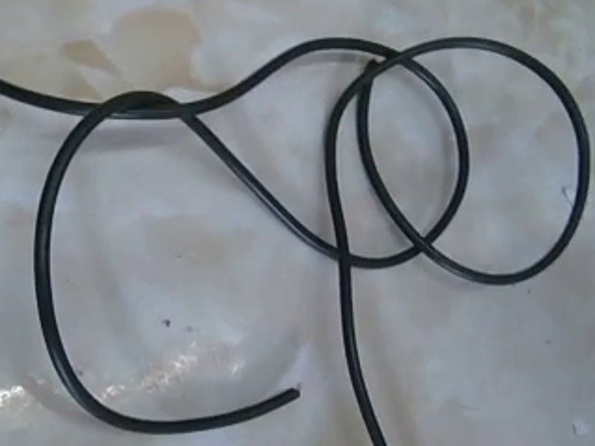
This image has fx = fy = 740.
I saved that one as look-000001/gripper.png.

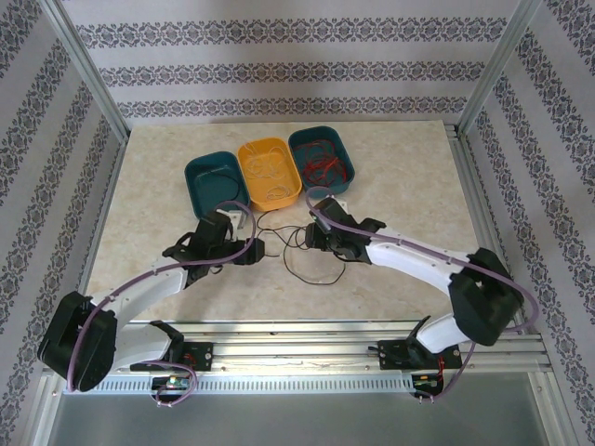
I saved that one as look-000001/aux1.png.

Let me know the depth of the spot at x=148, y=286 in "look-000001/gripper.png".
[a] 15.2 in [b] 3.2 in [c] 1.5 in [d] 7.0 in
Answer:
d
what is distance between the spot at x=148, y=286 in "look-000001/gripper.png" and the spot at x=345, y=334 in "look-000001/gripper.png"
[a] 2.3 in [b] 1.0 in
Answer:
a
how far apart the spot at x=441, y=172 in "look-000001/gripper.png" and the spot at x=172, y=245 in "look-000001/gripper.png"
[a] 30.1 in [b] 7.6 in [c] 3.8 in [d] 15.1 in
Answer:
c
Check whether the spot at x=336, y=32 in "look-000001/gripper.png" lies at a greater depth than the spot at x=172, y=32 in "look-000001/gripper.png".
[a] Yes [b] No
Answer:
a
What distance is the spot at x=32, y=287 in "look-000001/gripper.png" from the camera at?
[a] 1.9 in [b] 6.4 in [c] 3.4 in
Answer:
b
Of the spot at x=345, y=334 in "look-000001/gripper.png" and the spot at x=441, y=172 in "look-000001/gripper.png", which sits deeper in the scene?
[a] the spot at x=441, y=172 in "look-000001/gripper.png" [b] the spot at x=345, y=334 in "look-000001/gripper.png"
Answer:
a
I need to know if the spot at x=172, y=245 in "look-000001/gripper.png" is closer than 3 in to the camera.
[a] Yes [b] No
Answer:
b
